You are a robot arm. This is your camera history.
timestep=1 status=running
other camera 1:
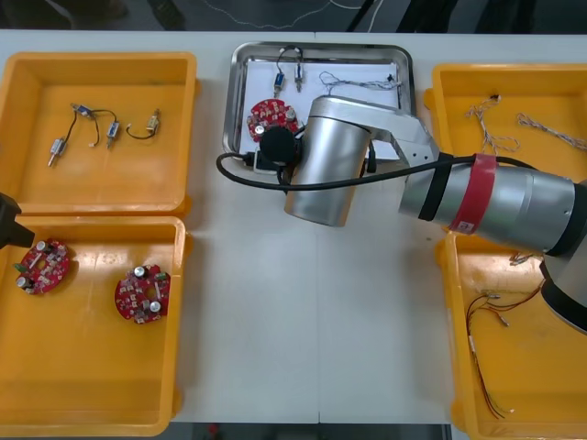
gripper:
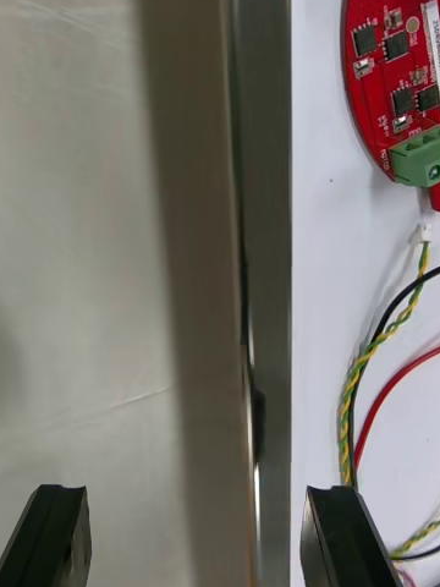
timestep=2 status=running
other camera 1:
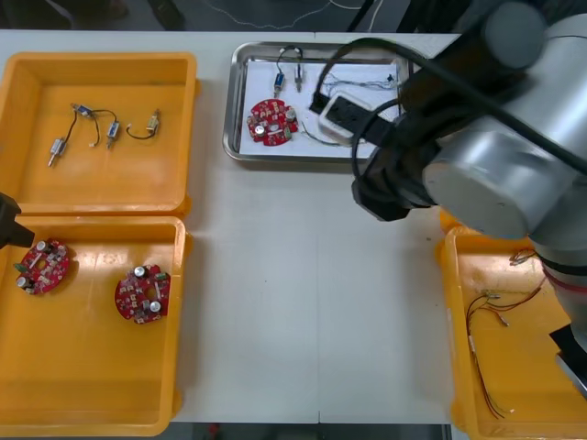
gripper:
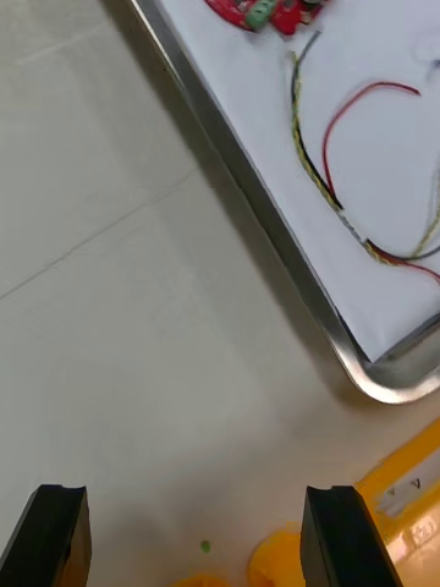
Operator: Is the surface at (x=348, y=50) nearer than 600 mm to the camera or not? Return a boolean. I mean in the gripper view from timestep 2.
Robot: True
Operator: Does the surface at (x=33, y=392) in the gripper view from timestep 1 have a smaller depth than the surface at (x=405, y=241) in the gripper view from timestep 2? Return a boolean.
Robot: True
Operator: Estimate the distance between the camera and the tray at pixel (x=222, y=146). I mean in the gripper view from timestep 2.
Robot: 265 mm.
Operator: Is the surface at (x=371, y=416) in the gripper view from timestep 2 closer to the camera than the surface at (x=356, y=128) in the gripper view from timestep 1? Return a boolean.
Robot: False
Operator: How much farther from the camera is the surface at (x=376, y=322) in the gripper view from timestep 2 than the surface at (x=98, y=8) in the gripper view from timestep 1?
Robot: 217 mm.
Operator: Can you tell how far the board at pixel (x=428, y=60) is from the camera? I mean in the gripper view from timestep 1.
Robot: 130 mm.
